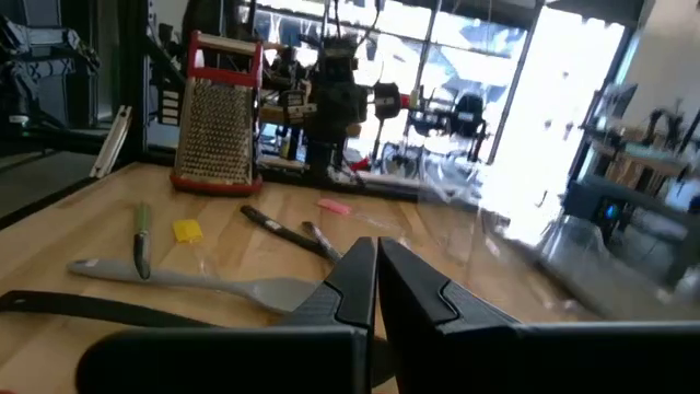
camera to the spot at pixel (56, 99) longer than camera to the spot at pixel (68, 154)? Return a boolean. true
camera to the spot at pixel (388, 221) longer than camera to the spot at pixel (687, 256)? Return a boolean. false
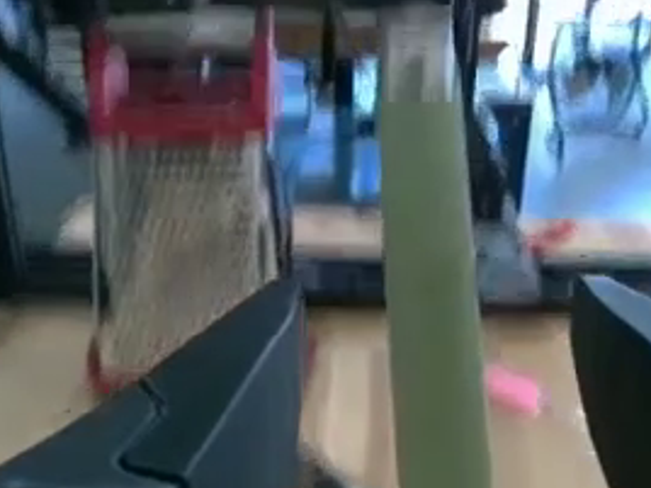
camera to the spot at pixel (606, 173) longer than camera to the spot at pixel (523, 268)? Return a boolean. true
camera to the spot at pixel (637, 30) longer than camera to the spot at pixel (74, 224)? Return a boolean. true
